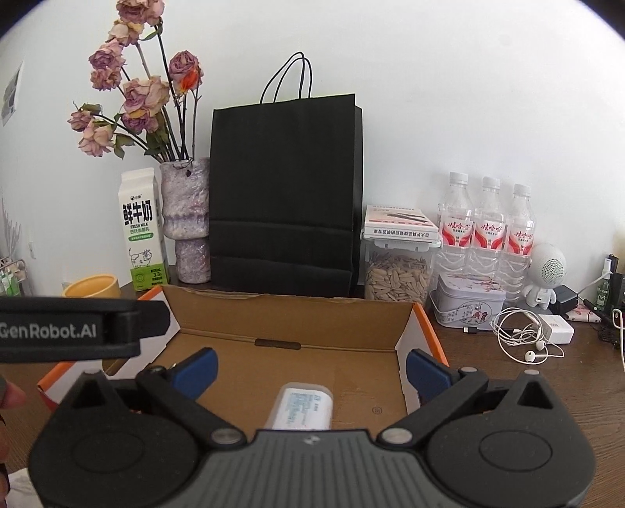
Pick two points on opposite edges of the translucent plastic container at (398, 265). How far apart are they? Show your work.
Real size ≈ 10.1 cm
Edges: (366, 270), (432, 272)
Size in the image = √((432 - 366)² + (272 - 270)²) = 66 px
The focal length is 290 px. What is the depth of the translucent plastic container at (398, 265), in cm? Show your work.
Distance from the camera = focal length · real size / size in the image = 290 · 10.1 / 66 = 44.4 cm
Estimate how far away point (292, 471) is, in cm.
4.6
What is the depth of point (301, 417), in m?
0.173
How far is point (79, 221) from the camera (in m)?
0.766
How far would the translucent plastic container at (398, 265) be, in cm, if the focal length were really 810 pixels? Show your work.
Distance from the camera = focal length · real size / size in the image = 810 · 10.1 / 66 = 124.0 cm
